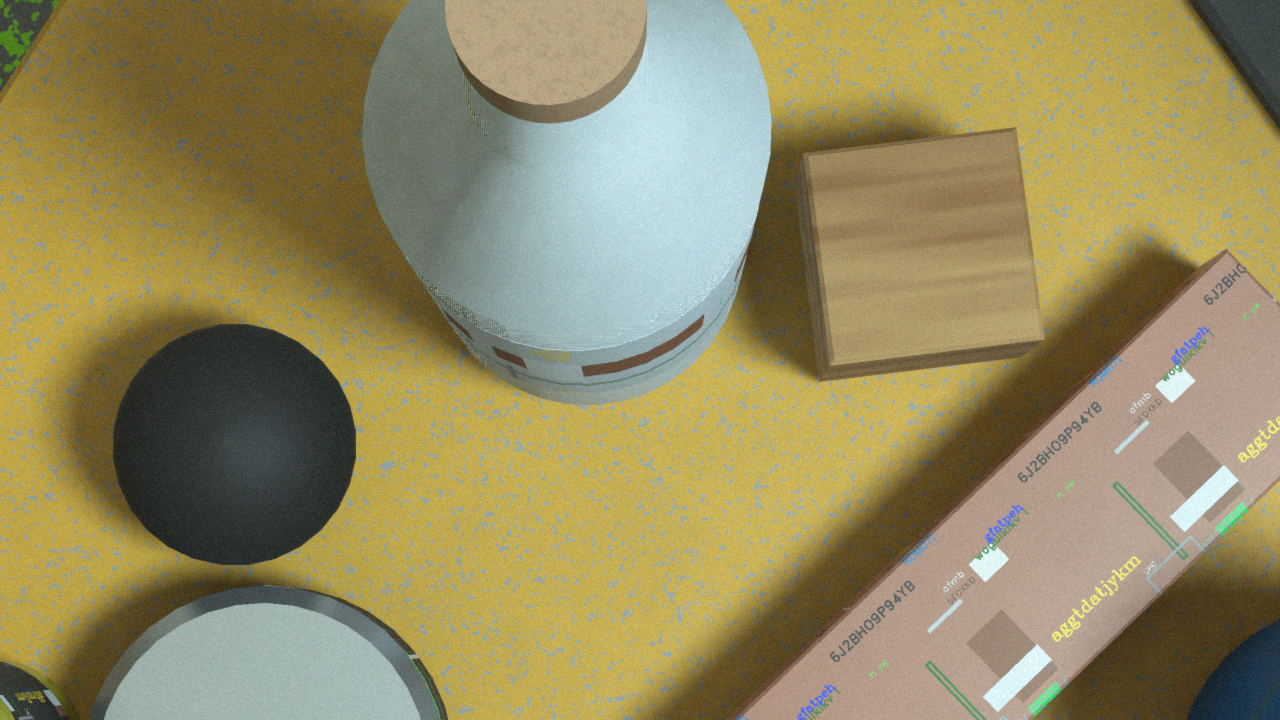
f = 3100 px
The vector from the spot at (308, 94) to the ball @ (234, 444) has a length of 106 mm.
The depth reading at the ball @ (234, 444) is 699 mm.
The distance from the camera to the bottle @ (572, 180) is 524 mm.
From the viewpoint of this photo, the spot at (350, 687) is 716 mm away.
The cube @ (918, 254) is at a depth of 710 mm.
